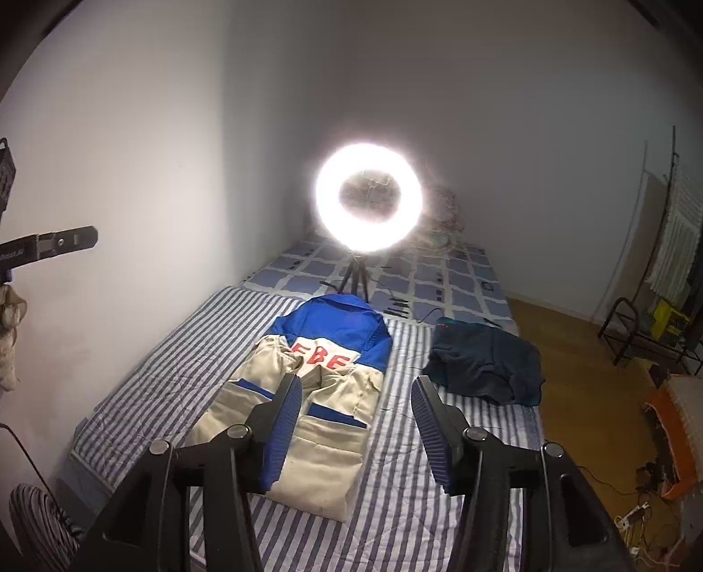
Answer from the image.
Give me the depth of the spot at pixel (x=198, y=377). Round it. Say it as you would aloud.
fifty-four centimetres
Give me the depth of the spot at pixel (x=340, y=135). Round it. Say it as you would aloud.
one hundred sixty-eight centimetres
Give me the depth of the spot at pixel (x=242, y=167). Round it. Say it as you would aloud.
ninety-four centimetres
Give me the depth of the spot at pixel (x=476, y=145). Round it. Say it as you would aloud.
one hundred forty-seven centimetres
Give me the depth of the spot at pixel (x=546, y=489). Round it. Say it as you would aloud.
four centimetres
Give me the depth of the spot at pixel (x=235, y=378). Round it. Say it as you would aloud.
fifty-two centimetres
